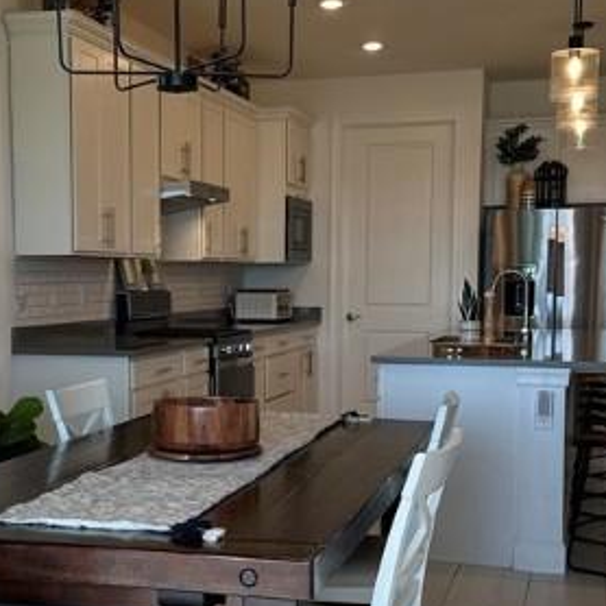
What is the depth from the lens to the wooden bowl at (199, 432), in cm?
269.7
